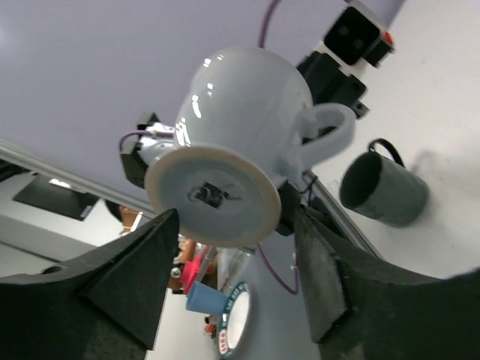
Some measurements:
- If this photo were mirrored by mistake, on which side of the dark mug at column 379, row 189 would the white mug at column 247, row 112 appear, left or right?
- Right
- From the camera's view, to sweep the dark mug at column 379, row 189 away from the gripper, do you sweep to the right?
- Yes
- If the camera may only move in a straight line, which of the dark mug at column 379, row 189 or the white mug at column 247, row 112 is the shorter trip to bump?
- The white mug
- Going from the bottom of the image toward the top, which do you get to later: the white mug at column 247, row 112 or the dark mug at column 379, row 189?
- The white mug
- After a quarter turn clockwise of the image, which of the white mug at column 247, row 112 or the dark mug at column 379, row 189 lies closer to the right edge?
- The white mug
